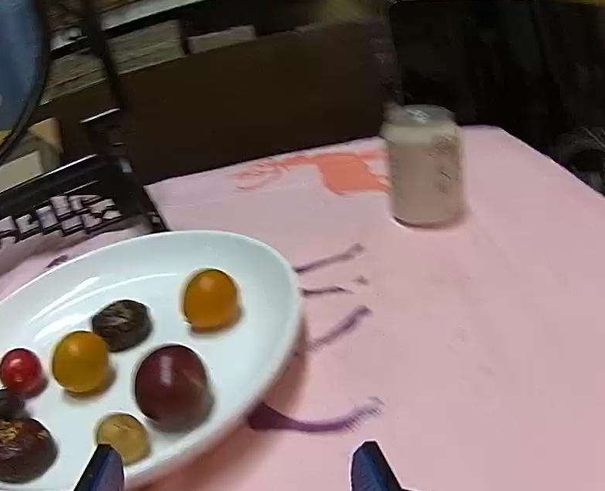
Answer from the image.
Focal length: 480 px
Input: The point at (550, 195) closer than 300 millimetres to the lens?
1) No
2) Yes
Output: 1
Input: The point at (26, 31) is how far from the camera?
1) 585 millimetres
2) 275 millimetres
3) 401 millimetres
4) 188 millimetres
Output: 3
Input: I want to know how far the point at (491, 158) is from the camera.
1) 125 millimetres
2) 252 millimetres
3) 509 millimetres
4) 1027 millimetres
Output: 3
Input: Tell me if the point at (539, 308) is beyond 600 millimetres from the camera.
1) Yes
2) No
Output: 2
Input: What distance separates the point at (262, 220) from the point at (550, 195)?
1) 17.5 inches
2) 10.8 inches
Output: 2
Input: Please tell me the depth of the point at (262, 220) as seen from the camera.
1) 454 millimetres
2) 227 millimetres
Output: 1
